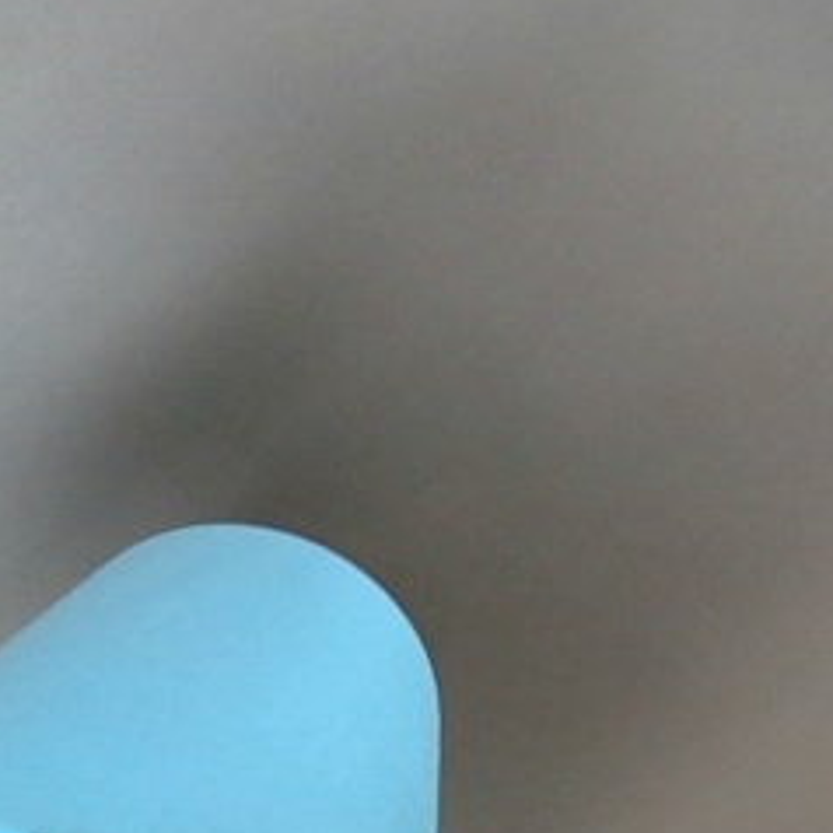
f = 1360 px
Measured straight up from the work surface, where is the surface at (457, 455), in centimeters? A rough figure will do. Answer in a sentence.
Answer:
It's 0 cm up.
